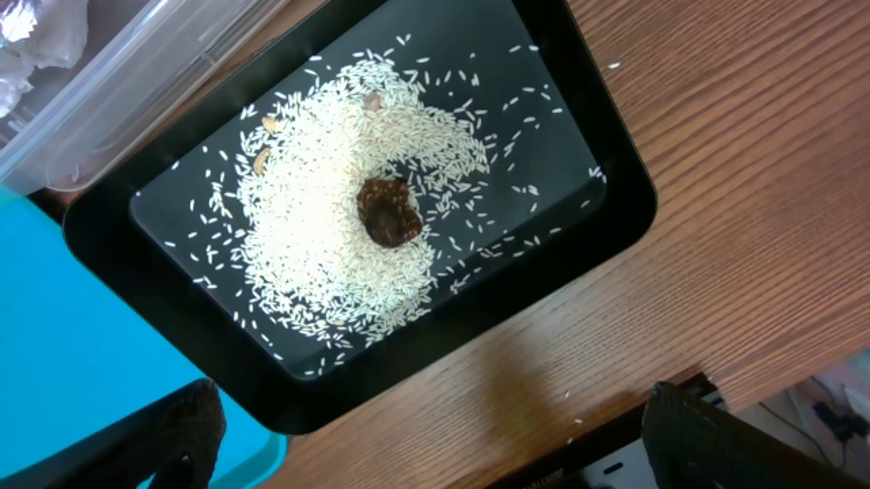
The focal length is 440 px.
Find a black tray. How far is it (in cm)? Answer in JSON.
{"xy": [597, 232], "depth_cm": 27.4}
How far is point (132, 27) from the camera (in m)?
0.139
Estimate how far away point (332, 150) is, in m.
0.253
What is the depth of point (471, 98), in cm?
24.9
